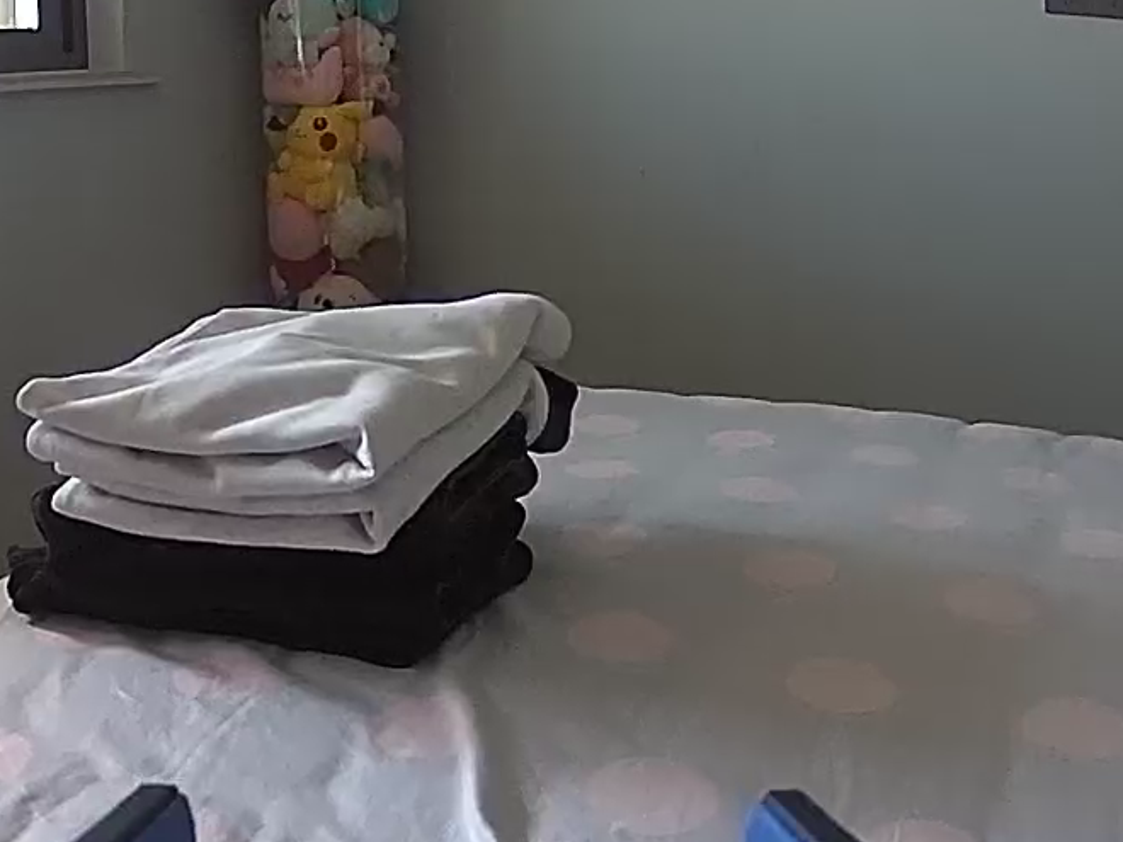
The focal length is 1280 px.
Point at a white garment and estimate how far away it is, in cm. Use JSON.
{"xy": [285, 412], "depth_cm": 76.6}
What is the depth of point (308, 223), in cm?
228.7
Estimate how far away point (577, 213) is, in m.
2.246
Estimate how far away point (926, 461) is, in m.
1.204
